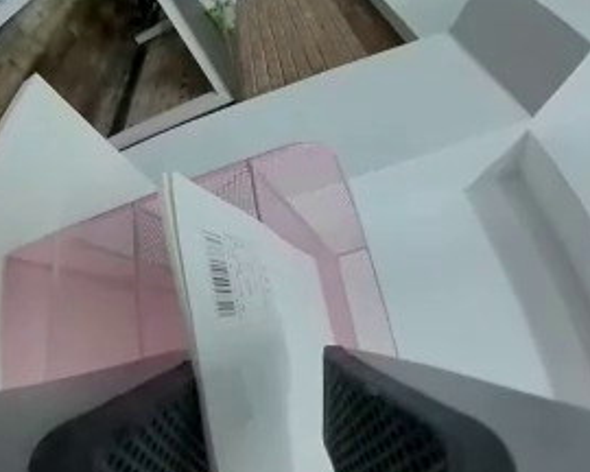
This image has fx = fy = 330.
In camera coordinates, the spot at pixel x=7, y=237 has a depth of 232mm.
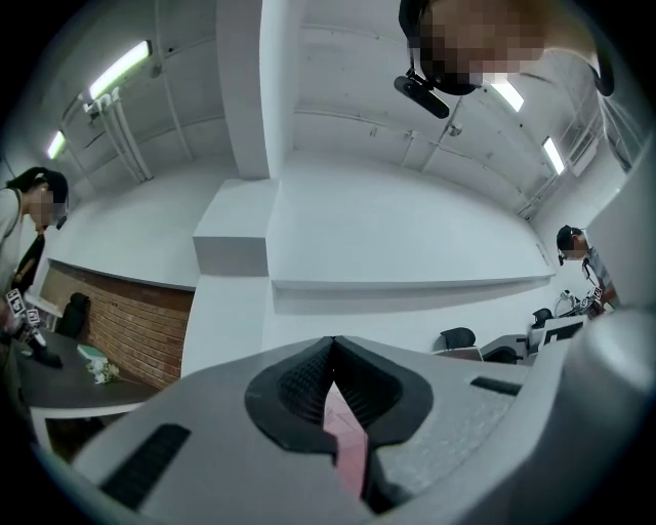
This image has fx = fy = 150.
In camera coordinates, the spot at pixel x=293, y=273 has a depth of 830mm.
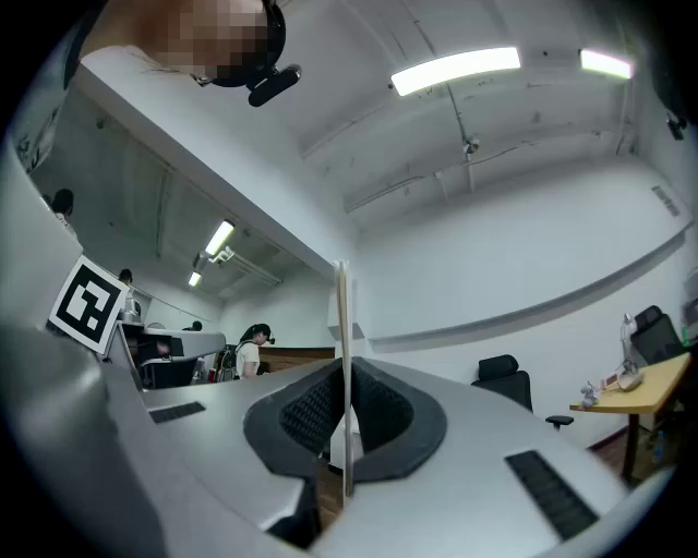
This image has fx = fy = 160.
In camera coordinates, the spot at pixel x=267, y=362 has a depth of 2732mm.
